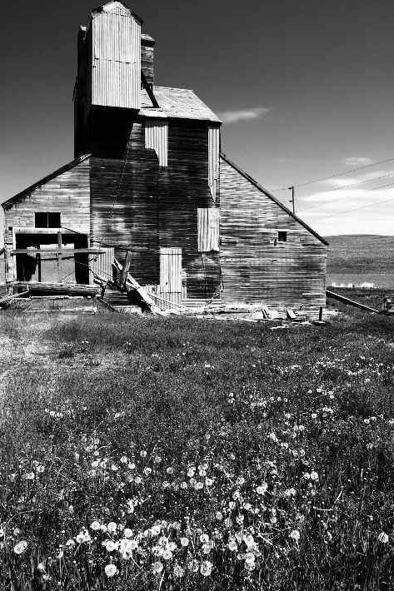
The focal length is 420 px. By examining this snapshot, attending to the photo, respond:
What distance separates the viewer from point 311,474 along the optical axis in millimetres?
3548

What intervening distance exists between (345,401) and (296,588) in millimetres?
4924

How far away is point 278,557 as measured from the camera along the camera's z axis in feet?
8.25

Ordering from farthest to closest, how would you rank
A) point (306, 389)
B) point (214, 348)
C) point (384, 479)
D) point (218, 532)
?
point (214, 348), point (306, 389), point (384, 479), point (218, 532)

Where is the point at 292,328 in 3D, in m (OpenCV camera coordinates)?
(4.30, 1.48, 18.93)

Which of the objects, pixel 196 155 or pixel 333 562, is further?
pixel 196 155

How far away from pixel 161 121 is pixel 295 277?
13956mm

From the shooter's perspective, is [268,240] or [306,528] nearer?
[306,528]

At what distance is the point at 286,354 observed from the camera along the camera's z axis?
472 inches

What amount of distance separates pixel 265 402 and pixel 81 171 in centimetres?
2313

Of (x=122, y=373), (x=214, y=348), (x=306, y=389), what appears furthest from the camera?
(x=214, y=348)

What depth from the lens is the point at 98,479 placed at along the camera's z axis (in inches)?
146

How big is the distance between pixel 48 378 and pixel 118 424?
13.3ft

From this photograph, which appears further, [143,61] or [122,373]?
[143,61]

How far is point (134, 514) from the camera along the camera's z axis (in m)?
3.18

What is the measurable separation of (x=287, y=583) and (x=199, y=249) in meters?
26.2

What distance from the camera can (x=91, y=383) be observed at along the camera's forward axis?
8.69 metres

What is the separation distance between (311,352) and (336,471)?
8.93 m

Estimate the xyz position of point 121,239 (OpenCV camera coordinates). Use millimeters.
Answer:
(-4771, -3528, 26597)

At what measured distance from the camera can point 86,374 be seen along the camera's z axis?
962 cm

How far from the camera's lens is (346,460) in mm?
4317

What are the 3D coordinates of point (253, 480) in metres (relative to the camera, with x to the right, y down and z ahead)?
(0.52, 1.70, 3.81)

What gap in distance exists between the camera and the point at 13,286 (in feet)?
80.8
